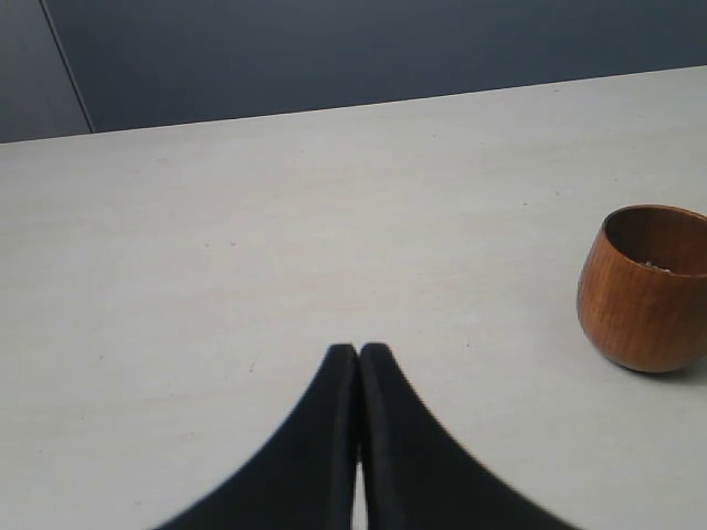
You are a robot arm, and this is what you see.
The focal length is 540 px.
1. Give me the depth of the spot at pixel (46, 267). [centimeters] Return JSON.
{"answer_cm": 43.2}
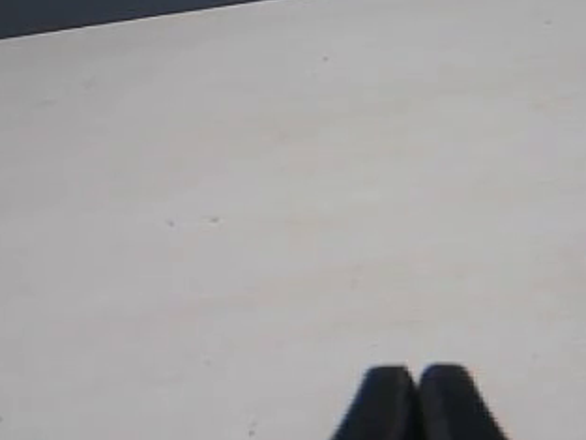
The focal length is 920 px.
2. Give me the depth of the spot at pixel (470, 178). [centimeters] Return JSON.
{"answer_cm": 44.6}
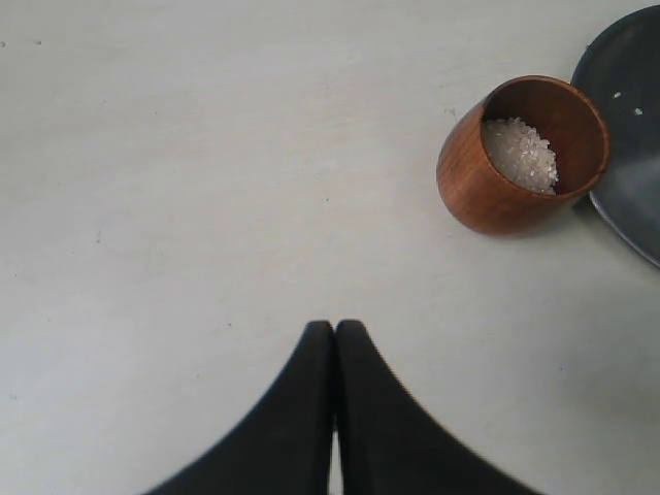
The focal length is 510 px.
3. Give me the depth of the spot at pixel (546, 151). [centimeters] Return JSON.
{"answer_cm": 29.2}
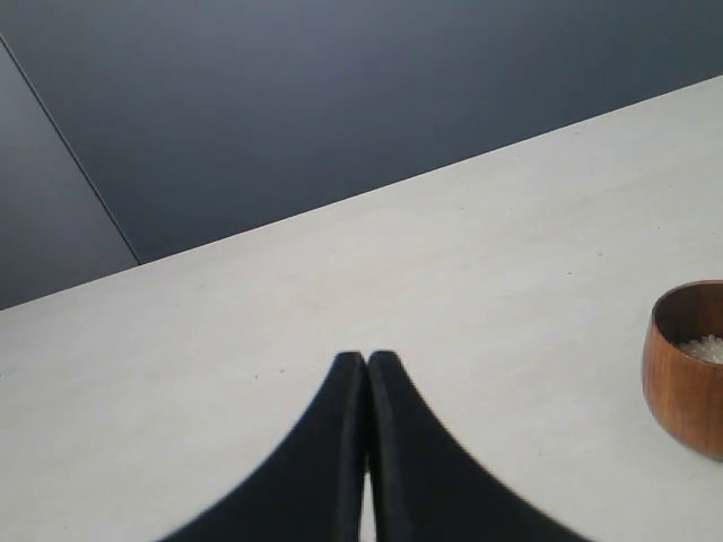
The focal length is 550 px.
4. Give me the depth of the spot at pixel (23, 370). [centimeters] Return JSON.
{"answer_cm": 54.8}
